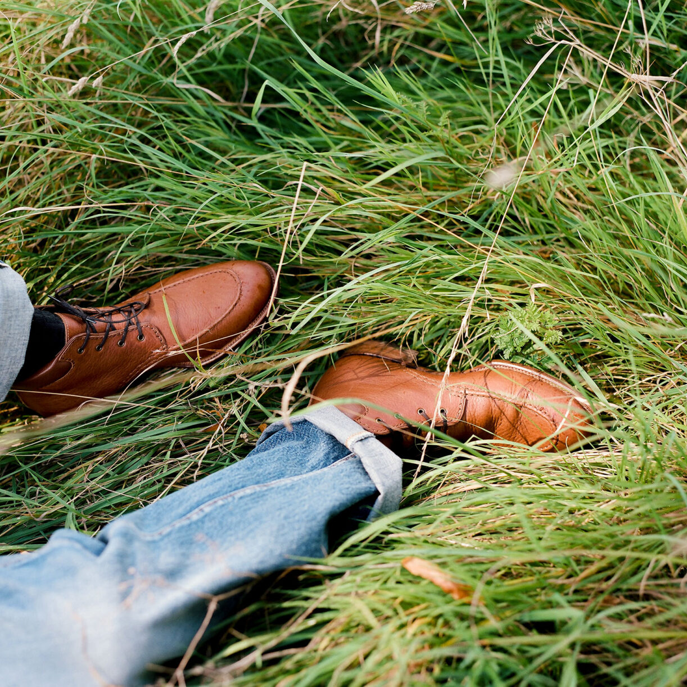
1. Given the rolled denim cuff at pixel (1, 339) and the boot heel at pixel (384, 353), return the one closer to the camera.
rolled denim cuff
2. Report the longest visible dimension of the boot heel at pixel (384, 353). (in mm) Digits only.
84
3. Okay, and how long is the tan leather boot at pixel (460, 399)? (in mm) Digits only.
299
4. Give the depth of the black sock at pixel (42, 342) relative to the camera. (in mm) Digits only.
806
